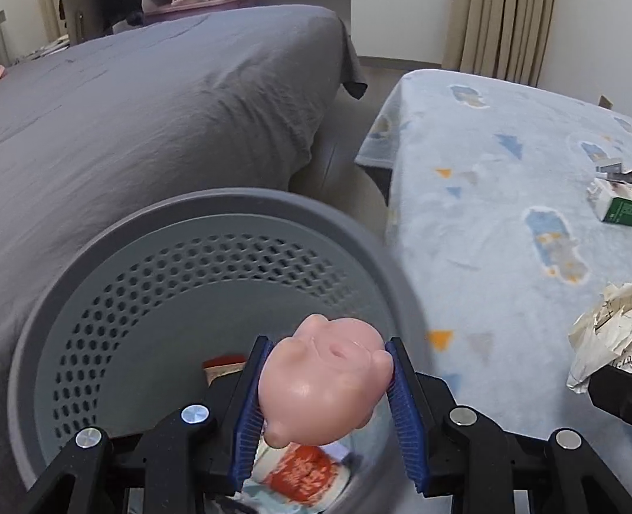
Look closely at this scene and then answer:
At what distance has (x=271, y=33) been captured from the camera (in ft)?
2.14

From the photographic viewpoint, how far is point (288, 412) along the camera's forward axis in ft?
0.28

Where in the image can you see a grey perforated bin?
(187, 298)

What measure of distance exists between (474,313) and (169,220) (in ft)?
0.76

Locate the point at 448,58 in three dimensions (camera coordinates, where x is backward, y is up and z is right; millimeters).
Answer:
(-1615, 1048, 689)

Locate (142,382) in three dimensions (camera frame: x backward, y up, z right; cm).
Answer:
(-29.6, -11.7, -16.3)

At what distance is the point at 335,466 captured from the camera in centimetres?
28.8

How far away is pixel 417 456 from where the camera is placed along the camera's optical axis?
2.80 inches

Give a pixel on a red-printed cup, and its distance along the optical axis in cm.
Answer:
(300, 472), 26.9 cm

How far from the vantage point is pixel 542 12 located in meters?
1.23

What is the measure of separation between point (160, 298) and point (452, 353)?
0.803ft

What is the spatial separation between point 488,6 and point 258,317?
1.84 meters

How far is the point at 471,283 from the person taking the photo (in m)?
0.22

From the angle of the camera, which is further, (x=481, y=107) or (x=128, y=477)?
(x=481, y=107)

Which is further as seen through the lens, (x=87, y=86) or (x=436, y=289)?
(x=87, y=86)

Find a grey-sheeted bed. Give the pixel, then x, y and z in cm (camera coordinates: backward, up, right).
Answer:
(64, 168), at (-30.8, 9.3, -26.9)

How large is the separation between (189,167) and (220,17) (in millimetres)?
794

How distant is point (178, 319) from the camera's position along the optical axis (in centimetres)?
32.1

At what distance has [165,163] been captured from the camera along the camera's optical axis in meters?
0.36

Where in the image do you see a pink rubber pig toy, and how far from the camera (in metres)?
[323, 380], 0.087 metres
